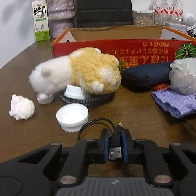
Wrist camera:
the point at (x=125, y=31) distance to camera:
19.7 inches
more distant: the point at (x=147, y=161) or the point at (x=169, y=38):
The point at (x=169, y=38)
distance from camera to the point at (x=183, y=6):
28.4 inches
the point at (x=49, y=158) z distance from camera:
3.1 inches
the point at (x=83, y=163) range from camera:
2.9 inches
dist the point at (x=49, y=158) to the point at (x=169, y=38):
19.5 inches
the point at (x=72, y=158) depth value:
3.1 inches
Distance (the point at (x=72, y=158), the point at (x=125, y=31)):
19.8 inches
